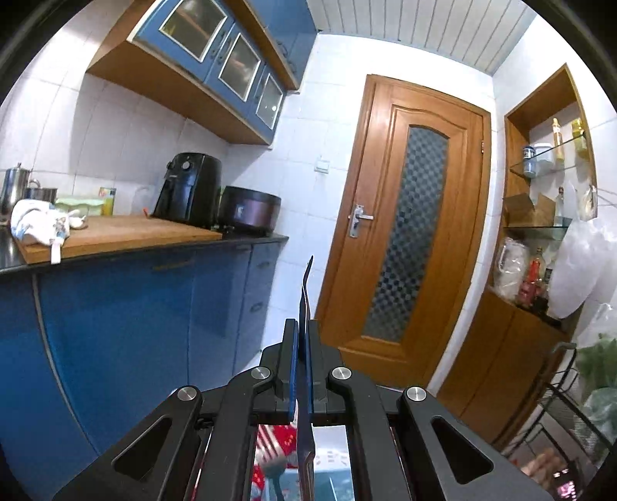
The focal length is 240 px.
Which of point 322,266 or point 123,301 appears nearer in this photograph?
point 123,301

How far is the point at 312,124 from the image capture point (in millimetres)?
1253

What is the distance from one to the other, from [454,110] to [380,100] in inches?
19.51

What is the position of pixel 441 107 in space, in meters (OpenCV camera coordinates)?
(0.846, -0.963, 1.044)

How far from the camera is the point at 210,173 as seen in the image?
82.1 cm

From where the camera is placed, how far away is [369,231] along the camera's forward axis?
1251mm

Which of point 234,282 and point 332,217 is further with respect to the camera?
point 332,217

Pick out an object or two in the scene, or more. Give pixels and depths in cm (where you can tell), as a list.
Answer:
- metal spoon (305, 293)
- blue counter (116, 293): 37.2 cm
- wooden door (409, 231): 121.2 cm
- air fryer (189, 189): 76.2 cm

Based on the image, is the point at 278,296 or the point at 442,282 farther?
the point at 278,296

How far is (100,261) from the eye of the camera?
31.7 cm

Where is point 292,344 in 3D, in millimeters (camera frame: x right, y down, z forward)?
(-5, 35, 99)

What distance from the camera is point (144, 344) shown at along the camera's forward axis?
47.5 centimetres

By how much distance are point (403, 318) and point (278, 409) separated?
1.374 m

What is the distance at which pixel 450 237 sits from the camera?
1.159 m

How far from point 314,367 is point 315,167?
1345 mm

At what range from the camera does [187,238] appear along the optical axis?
55.9cm

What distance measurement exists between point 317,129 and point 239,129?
0.460m

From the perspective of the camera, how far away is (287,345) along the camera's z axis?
9.8cm
